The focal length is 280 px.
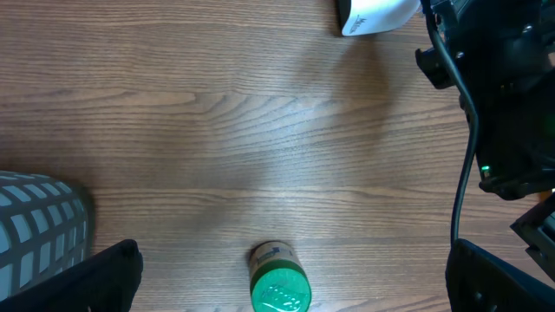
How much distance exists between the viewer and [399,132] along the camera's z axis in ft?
1.296

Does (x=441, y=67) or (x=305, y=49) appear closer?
(x=441, y=67)

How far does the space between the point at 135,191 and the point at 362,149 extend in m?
0.304

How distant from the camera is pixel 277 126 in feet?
1.225

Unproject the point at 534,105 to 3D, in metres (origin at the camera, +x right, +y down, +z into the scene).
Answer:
(0.158, -0.032, 0.172)

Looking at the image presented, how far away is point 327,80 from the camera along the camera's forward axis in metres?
0.378

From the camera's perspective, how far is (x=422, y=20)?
15.39 inches

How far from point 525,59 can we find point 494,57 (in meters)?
0.018

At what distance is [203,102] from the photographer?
36.0cm

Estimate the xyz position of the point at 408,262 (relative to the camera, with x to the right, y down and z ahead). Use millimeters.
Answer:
(188, 153, 408)

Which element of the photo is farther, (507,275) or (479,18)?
(479,18)

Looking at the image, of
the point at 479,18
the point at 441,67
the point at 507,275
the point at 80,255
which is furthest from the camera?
the point at 80,255

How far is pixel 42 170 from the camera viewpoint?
1.118 feet

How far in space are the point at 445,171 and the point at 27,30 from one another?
0.572 metres

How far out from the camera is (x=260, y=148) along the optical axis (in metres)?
0.372

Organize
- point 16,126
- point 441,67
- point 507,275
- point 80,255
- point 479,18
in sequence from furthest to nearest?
point 16,126, point 80,255, point 441,67, point 479,18, point 507,275

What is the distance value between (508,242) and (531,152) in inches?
13.50

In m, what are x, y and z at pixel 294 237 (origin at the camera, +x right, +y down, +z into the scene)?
(0.021, 0.111, 0.384)

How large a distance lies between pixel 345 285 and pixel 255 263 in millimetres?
148

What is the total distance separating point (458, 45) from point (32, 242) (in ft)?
1.199

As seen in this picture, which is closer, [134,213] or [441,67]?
[441,67]

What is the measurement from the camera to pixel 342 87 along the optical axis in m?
0.382

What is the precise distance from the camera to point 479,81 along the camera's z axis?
0.210 metres
